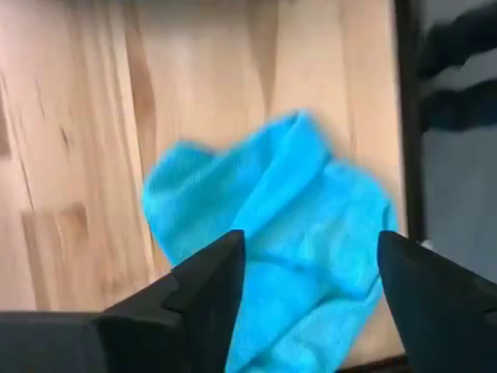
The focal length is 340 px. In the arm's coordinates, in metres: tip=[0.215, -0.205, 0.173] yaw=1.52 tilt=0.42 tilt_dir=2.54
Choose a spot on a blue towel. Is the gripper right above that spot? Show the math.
Blue towel: at (269, 188)
Where the gripper would land: (249, 213)
Gap right in the image ≈ 0.016 m
Gap up in the image ≈ 0.022 m
Image right, in the arm's axes = (cos(yaw), sin(yaw)) = (cos(1.52), sin(1.52)) = (0.051, 0.999)
Image up, in the arm's axes = (-sin(yaw), cos(yaw)) = (-0.999, 0.051)
Move = gap right × image right + gap up × image up = 0.016 × (0.051, 0.999) + 0.022 × (-0.999, 0.051) = (-0.021, 0.017) m
Target = tip + move = (0.215, -0.205) + (-0.021, 0.017) = (0.194, -0.188) m
Distance to move = √((-0.021)² + 0.017²) = 0.027 m
Lined up (within 0.02 m)? 0.027 ≥ 0.02, so no
